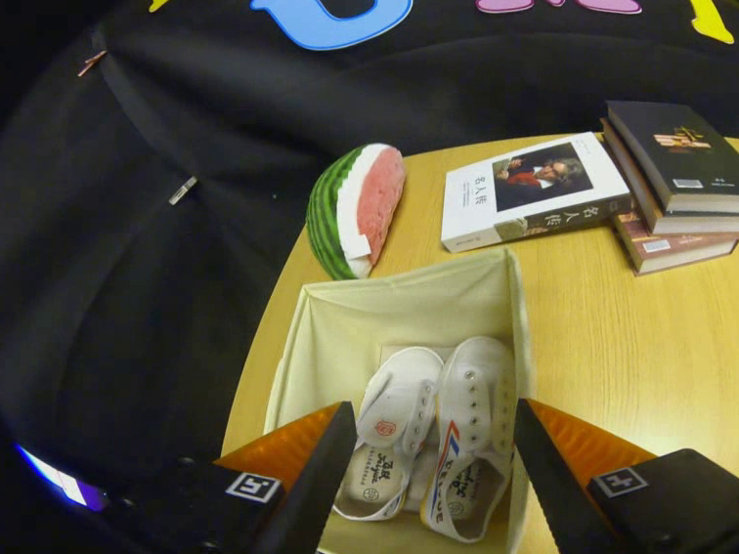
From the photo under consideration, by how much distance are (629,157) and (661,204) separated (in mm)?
110

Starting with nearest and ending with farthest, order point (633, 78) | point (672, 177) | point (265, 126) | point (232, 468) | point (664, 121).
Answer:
point (232, 468), point (672, 177), point (664, 121), point (633, 78), point (265, 126)

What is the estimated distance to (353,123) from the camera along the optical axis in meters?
0.699

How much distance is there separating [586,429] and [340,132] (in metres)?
0.813

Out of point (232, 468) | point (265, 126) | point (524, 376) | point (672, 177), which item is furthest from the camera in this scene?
point (265, 126)

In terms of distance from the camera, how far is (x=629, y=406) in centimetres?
22.1

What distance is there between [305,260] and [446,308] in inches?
17.84

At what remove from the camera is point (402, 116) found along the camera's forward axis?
0.658 metres

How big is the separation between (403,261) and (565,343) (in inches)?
11.00

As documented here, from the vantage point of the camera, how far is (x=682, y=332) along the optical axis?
8.78 inches

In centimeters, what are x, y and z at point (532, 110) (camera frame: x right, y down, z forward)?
(33.1, -42.7, 54.7)

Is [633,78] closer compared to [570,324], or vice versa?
[570,324]

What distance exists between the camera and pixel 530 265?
38.1cm

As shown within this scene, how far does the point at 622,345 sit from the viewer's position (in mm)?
262

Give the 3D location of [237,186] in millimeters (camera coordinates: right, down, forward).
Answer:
(-433, -324, 924)

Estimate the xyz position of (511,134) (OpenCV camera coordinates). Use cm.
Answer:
(30.8, -38.4, 61.8)

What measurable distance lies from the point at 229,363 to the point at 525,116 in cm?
111.5

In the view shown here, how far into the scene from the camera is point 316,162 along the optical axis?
32.51 inches

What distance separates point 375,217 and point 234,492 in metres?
0.456

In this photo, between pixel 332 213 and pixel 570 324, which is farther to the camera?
pixel 332 213

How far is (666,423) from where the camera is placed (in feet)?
0.600

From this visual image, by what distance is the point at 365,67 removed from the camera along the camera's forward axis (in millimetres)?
563

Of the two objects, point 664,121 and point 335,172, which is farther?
point 335,172
